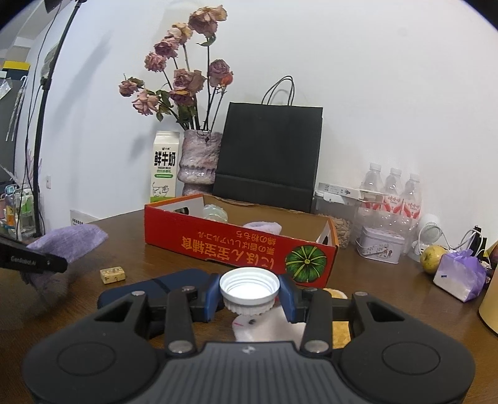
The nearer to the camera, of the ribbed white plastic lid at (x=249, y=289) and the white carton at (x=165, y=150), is the ribbed white plastic lid.
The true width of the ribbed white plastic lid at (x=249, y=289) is 3.1 cm.
